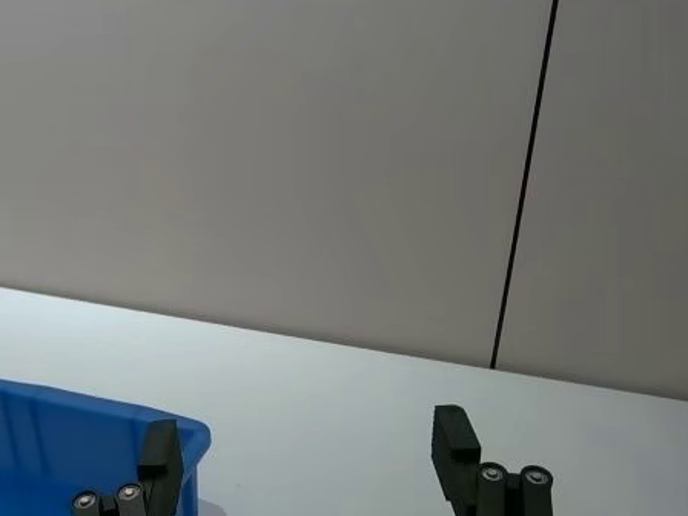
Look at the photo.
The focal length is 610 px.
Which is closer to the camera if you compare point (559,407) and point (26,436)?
Point (26,436).
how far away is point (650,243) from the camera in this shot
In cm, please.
~50.8 cm.
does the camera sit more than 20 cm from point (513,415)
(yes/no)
Yes.
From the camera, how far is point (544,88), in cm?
~48.4 cm.
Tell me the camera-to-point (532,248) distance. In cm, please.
~53.2 cm.
